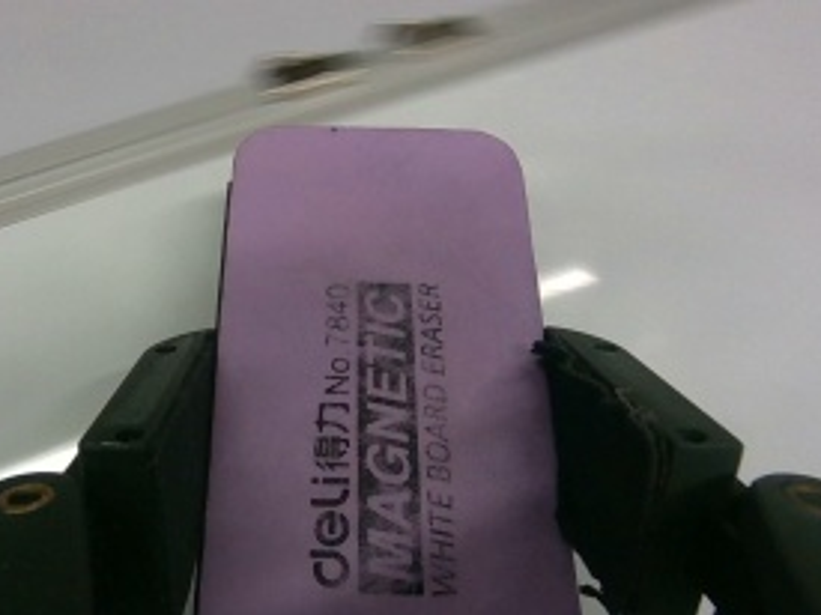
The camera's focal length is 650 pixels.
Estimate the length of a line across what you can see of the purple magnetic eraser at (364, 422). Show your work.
Physical size ~ 4.4 cm
Edges: (216, 422), (547, 422)
Apparent size = 547 - 216 = 331 px
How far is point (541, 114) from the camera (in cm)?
15.3
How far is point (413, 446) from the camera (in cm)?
8.5
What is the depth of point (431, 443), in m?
0.085
